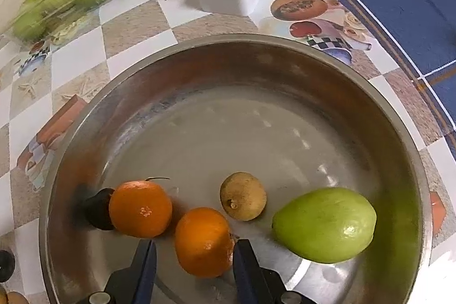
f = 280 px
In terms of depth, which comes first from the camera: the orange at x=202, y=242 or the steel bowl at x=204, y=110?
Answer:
The closer one is the orange.
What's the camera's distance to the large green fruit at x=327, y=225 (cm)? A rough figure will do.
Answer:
It's 11 cm away.
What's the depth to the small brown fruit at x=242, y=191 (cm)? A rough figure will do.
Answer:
It's roughly 14 cm from the lens.
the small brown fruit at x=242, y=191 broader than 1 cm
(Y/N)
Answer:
Y
